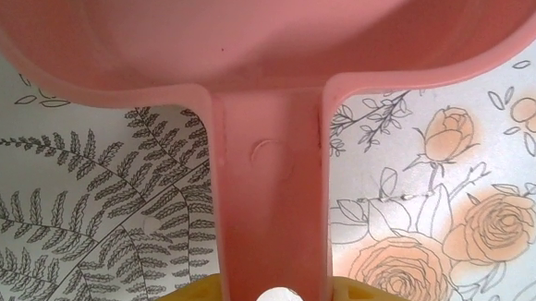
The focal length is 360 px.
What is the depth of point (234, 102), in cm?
7.2
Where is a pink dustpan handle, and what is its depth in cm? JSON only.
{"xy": [268, 167], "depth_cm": 7.4}
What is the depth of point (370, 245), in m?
0.130
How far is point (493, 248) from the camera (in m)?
0.129
